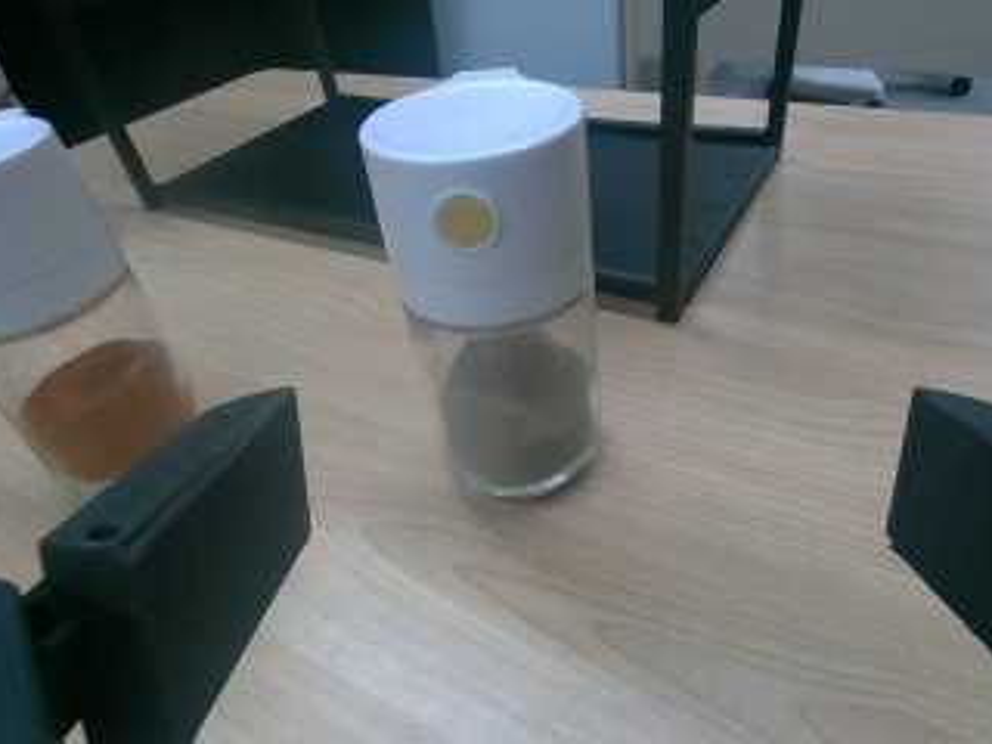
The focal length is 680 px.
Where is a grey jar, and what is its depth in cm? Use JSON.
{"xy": [503, 296], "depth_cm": 18.2}
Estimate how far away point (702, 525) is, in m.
0.23
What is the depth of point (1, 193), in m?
0.19
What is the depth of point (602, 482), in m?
0.25
